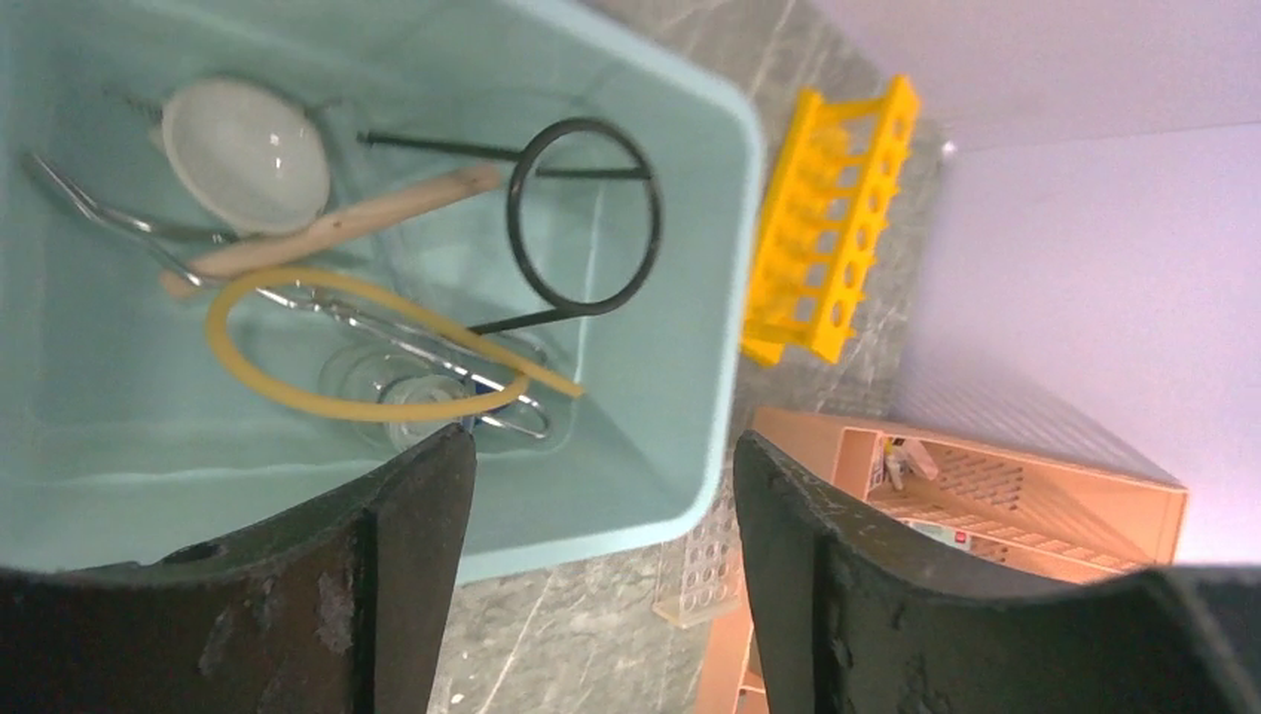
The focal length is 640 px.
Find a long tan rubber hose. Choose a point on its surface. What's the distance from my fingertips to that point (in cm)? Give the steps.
Where the fingertips would meet: at (602, 436), depth ≈ 14.9 cm
Long tan rubber hose: at (321, 405), depth ≈ 24.2 cm
Forward = object depth - fingertip depth = 24.2 - 14.9 = 9.3 cm
Right of the fingertips ≈ -11.0 cm
Down from the fingertips ≈ -0.1 cm
Distance = sqrt(forward^2 + right^2 + down^2) = sqrt(9.3^2 + (-11.0)^2 + (-0.1)^2) = 14.4 cm
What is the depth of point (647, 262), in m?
0.293
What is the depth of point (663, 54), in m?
0.259
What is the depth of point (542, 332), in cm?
38.2
